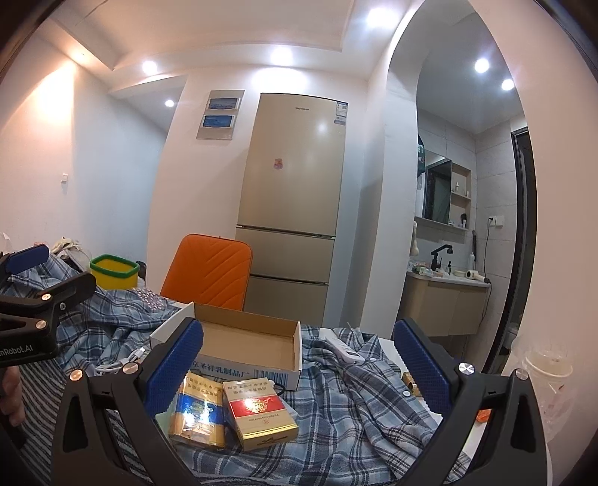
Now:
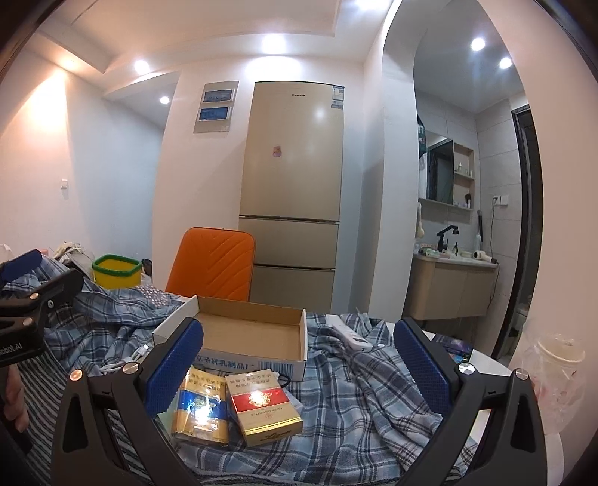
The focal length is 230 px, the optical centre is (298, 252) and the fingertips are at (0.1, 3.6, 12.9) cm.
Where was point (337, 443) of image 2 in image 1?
[330, 451]
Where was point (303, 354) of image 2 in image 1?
[298, 365]
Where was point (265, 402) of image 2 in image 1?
[262, 408]
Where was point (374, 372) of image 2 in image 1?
[366, 384]
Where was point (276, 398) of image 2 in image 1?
[273, 405]
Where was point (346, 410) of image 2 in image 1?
[338, 419]
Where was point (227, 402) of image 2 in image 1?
[223, 407]
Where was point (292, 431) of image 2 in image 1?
[288, 437]
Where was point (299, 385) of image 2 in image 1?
[293, 394]
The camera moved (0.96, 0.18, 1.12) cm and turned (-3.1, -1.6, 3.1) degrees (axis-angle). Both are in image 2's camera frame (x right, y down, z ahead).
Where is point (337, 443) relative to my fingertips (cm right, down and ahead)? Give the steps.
Match in image 1: (330, 451)
Lens distortion: too large to triangulate
Depth ≈ 17.6 cm
Right of the camera ≈ 4.0 cm
Down from the camera ≈ 20.1 cm
From the fingertips = (right, down, depth) - fingertips = (4.0, 20.1, 17.6) - (0.1, 3.6, 12.9) = (3.9, 16.5, 4.7) cm
Between the fingers? no
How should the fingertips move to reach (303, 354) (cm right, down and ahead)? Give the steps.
Match in image 1: (298, 365)
Lens distortion: small
Corrected for the turn = (298, 365) rotated by (3.1, 1.6, -3.1) degrees = (310, 350)
Parallax in x = 310 - 303 = 7 px, too small to triangulate
Depth ≈ 30.9 cm
Right of the camera ≈ 0.7 cm
Down from the camera ≈ 14.8 cm
From the fingertips = (right, down, depth) - fingertips = (0.7, 14.8, 30.9) - (0.1, 3.6, 12.9) = (0.6, 11.2, 18.0) cm
Between the fingers? no
